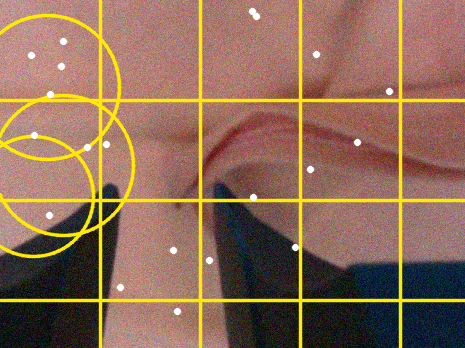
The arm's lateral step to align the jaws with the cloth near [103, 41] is 0.026 metres left.
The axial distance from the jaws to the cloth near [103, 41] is 0.062 metres.
